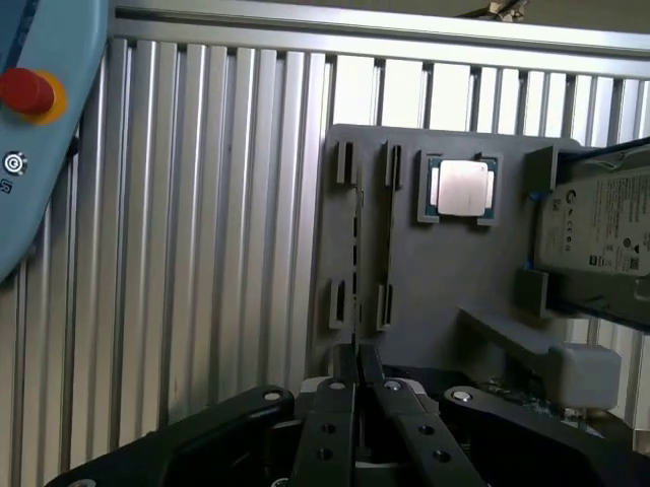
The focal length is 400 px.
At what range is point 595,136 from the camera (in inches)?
13.09

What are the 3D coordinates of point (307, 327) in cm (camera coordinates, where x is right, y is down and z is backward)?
(-1.4, 6.6, -33.2)

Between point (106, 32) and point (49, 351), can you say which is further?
point (49, 351)

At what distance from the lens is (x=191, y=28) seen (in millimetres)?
322

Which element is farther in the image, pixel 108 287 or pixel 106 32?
pixel 108 287

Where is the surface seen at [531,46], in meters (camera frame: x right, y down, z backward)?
(0.174, -0.170, -0.332)

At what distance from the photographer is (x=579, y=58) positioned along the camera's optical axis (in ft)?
1.081

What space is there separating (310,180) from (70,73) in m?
0.187

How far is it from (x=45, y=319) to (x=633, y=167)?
434 millimetres

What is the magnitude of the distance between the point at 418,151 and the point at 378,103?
0.053 metres

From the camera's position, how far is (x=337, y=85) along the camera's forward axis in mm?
325

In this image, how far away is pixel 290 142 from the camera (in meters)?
0.327

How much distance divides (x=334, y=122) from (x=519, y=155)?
0.152 meters

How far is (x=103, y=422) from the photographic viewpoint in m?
0.329

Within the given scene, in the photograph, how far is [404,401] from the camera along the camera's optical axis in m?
0.103

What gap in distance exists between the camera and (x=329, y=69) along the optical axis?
32.8cm

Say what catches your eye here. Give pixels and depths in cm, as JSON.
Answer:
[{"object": "edge-on ram", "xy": [354, 267], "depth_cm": 32.2}, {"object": "holder", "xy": [447, 273], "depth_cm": 32.5}]
